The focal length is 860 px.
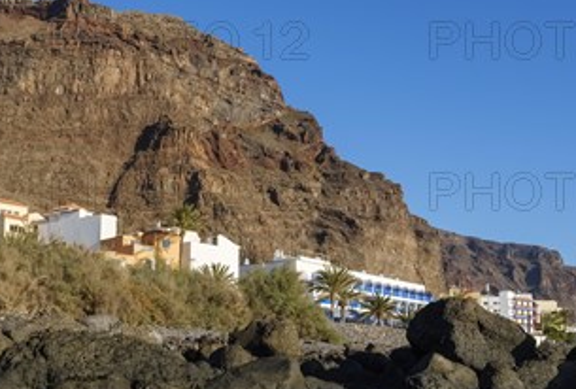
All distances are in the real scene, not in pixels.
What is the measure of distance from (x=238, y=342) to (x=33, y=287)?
404 inches

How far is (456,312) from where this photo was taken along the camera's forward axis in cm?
2802

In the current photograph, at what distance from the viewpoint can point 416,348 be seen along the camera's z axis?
2948 cm

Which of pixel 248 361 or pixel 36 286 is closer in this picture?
pixel 248 361

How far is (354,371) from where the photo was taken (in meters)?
29.1

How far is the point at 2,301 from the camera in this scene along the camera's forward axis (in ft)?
109

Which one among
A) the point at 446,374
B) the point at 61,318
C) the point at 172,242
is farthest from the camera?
the point at 172,242

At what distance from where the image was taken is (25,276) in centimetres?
3437

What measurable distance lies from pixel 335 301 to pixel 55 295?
150 ft

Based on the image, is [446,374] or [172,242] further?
[172,242]

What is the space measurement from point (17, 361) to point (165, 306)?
1946 centimetres

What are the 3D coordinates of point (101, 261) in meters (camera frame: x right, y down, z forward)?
(-8.60, 3.09, 39.15)

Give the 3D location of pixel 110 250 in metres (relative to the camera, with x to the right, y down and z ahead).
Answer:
(-13.29, 4.18, 63.80)

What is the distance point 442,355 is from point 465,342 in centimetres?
86

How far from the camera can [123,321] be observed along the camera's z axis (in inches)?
1442

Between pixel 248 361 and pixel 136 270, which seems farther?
pixel 136 270

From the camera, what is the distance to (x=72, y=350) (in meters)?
21.5

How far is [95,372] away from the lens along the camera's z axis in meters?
21.1

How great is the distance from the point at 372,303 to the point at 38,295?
47.0 meters

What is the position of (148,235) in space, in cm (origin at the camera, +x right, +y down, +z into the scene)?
(-1167, 340, 7142)

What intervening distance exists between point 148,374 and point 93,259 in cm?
1820

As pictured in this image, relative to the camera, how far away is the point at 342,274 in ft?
239

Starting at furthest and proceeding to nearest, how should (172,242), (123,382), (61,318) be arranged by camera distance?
(172,242), (61,318), (123,382)
